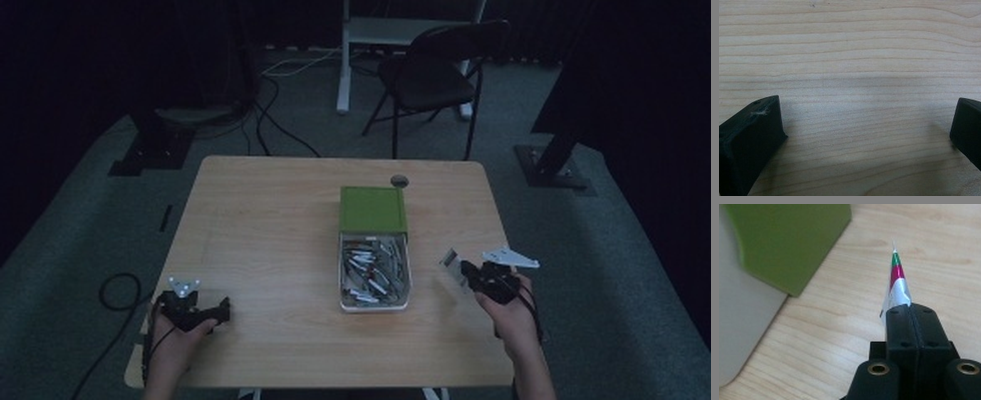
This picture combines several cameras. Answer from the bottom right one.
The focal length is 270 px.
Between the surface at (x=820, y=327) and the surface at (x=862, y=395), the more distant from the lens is the surface at (x=820, y=327).
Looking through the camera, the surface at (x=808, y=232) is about 230 millimetres away.
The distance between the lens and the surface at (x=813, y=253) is 246 millimetres.
